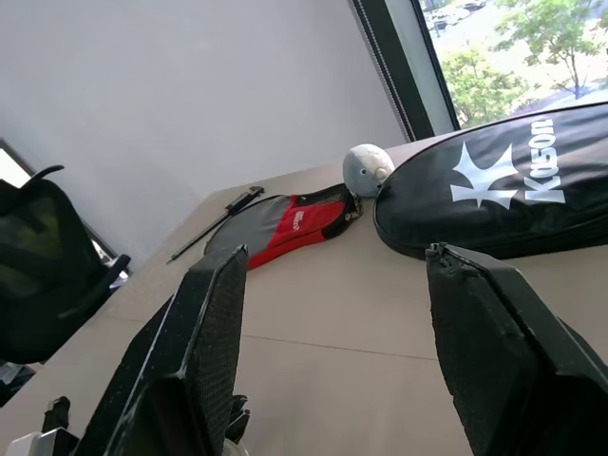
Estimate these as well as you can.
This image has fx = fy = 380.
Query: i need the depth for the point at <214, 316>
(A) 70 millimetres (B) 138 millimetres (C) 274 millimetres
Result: (A)
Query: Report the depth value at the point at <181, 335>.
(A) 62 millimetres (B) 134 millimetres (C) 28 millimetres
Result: (A)
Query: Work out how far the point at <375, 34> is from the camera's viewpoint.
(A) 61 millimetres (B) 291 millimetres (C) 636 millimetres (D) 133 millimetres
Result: (C)
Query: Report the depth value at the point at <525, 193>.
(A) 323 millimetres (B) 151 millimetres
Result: (A)
